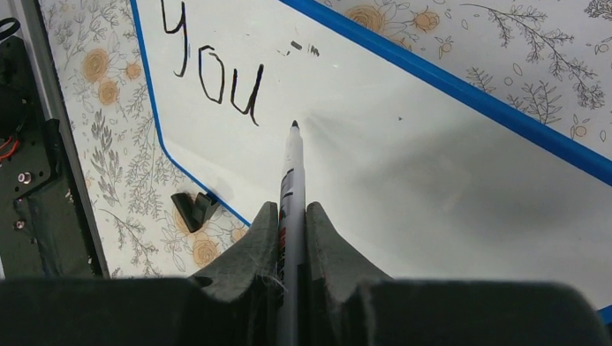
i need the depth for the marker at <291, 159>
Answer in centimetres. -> It's about 16.7 cm away.
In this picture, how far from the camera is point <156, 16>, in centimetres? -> Approximately 22.5 cm.
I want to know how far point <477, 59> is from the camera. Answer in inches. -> It's roughly 12.2 in from the lens.
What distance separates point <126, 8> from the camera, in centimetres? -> Maybe 42.1 cm.
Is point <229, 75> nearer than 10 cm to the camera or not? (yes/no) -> No.
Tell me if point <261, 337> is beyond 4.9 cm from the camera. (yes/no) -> Yes.
